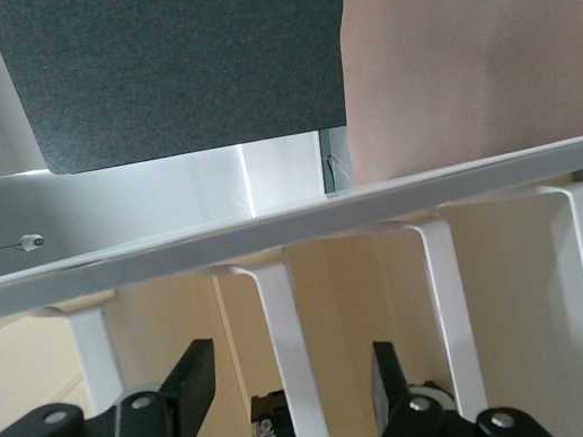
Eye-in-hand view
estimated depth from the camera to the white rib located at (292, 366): 6in
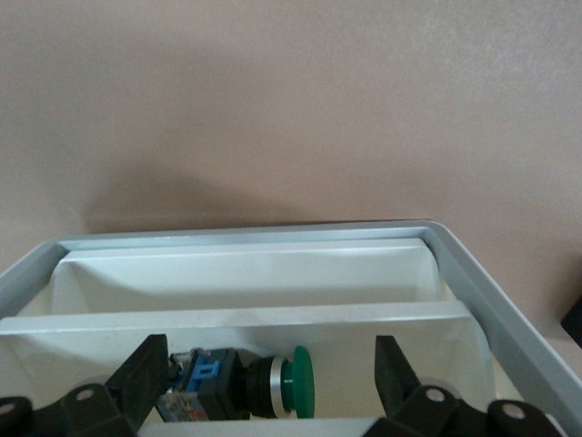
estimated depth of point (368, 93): 8in
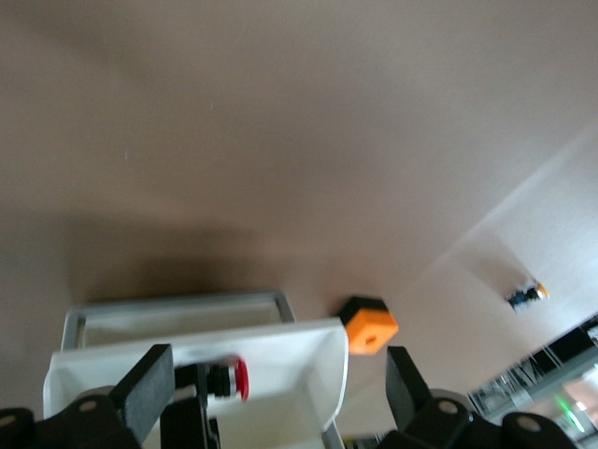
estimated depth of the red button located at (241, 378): 14in
